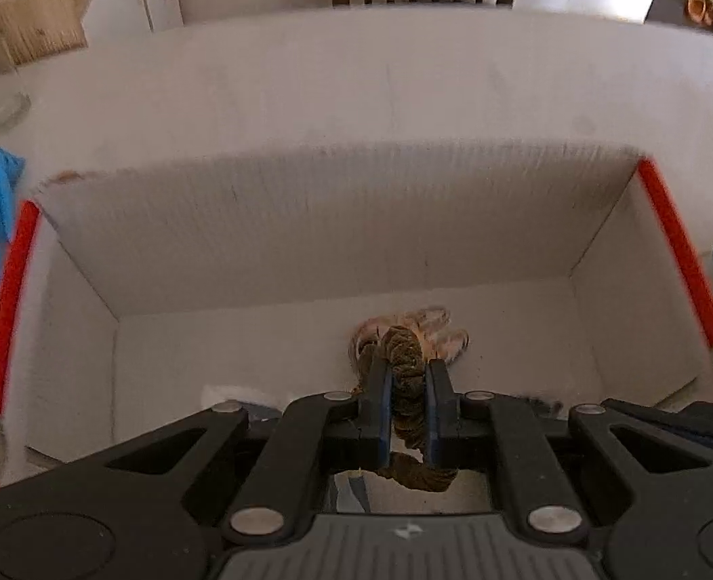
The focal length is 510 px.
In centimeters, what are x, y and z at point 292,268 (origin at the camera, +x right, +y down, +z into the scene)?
(-3.2, -1.0, 25.4)

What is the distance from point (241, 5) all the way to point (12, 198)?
90.4 cm

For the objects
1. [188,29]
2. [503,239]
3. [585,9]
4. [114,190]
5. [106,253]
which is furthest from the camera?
[585,9]

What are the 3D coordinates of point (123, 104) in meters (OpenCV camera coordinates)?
(-0.193, -0.146, 0.363)

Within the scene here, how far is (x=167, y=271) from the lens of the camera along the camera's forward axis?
9.49 inches

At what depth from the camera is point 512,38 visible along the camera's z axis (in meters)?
0.411

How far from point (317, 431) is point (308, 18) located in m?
0.428

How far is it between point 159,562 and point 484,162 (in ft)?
0.617

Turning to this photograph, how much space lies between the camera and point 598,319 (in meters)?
0.256

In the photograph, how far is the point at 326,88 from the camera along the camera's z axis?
1.210ft

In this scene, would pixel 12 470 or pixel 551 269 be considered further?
pixel 551 269

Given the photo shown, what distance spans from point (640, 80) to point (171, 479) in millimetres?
492

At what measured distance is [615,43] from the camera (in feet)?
1.377

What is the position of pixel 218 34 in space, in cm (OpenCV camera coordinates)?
(-12.9, -22.5, 40.5)

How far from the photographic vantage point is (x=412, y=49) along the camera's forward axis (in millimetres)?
395

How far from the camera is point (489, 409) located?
0.096 meters

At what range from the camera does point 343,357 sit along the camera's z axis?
0.265 meters

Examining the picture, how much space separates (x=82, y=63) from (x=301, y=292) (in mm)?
333

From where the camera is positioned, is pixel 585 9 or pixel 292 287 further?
pixel 585 9

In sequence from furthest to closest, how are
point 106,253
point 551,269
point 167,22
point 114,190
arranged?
point 167,22
point 551,269
point 106,253
point 114,190

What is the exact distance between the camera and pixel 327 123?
0.351 meters

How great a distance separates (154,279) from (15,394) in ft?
0.342
